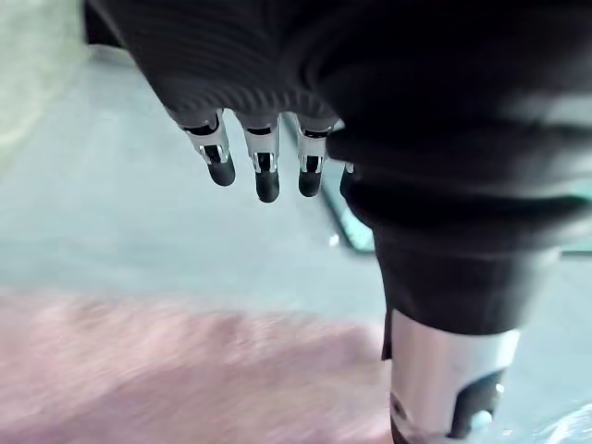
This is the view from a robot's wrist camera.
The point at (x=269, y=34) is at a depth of 6.2 centimeters.
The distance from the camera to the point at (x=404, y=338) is 8.1 centimeters.
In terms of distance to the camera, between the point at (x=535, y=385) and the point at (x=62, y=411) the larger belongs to the point at (x=535, y=385).
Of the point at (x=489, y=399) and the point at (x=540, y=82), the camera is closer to the point at (x=540, y=82).
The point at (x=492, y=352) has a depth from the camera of 7.1 centimeters.
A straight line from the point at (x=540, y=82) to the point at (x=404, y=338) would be 6.6 centimeters long.
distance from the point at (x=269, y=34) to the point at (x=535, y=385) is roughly 25.7 centimeters
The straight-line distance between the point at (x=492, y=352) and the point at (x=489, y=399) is 1.7 centimeters.
